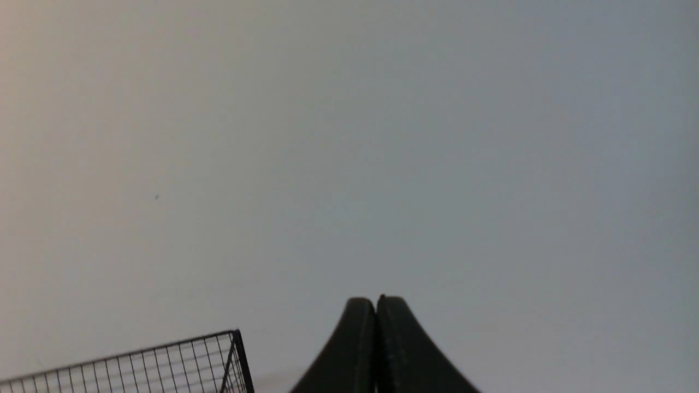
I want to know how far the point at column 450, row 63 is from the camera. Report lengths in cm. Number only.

58.8

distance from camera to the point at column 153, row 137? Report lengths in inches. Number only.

22.4

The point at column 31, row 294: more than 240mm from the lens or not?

yes

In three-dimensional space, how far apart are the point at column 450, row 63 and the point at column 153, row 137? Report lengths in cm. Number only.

35.6

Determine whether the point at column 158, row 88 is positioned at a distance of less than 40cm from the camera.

no

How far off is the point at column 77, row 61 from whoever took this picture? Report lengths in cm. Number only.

56.3

